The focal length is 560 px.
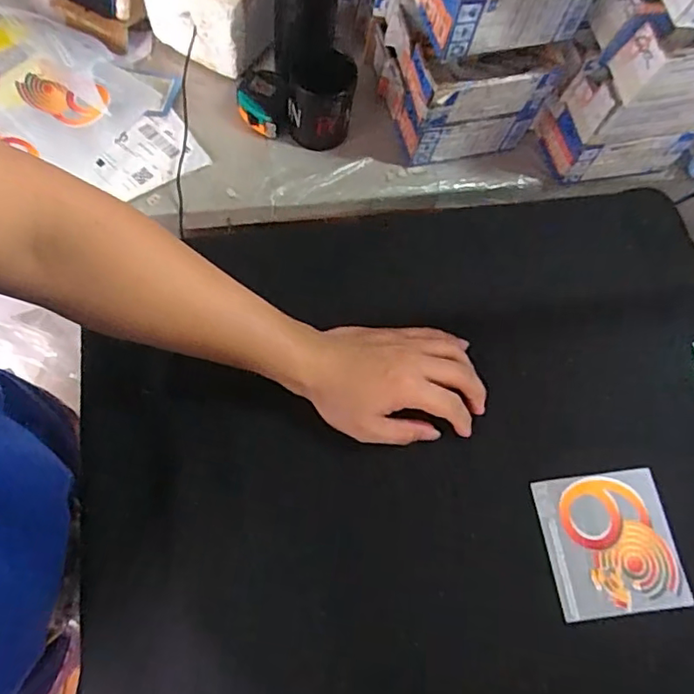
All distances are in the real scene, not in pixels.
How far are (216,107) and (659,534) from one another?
0.70 meters

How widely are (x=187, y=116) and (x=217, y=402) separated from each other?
459 mm

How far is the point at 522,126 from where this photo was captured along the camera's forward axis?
0.75 meters

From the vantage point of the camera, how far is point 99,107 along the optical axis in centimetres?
68.1

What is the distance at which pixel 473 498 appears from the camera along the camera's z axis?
1.596 feet

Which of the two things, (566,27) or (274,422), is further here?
(566,27)

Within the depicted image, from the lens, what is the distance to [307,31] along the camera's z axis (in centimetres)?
81.4

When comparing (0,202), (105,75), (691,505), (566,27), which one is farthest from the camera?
(105,75)

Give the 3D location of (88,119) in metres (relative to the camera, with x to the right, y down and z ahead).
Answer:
(-0.334, -0.294, 0.681)

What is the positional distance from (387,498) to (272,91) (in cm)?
52.1

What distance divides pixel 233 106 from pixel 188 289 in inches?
18.18

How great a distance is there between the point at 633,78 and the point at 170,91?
0.57m

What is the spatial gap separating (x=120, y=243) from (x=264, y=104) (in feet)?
1.46

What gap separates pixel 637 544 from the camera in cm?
48.5

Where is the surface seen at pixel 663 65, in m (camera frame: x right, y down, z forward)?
(0.306, -0.275, 0.560)

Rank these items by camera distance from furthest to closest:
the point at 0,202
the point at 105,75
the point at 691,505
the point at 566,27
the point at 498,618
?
the point at 105,75 → the point at 566,27 → the point at 691,505 → the point at 498,618 → the point at 0,202

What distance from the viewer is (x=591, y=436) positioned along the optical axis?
1.719 feet

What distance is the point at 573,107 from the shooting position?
0.71m

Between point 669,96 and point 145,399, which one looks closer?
point 145,399

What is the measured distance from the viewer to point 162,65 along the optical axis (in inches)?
30.91

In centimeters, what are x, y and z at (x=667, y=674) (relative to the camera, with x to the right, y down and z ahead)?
(23.9, 24.6, 45.3)

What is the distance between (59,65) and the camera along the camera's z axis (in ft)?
2.20

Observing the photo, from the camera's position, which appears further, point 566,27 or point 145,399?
point 566,27
